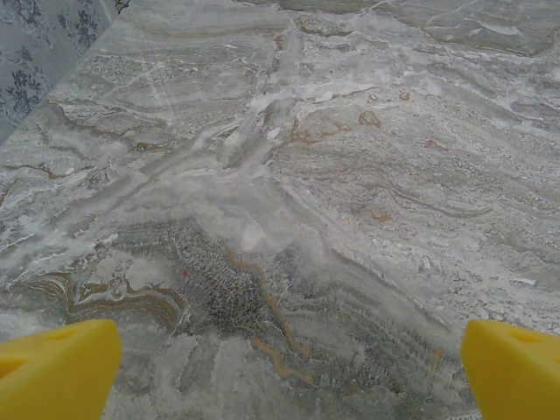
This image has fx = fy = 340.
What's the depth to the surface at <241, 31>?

294 mm

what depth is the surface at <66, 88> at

259 mm

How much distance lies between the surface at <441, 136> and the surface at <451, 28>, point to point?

133 mm

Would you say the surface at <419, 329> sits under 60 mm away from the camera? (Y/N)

N

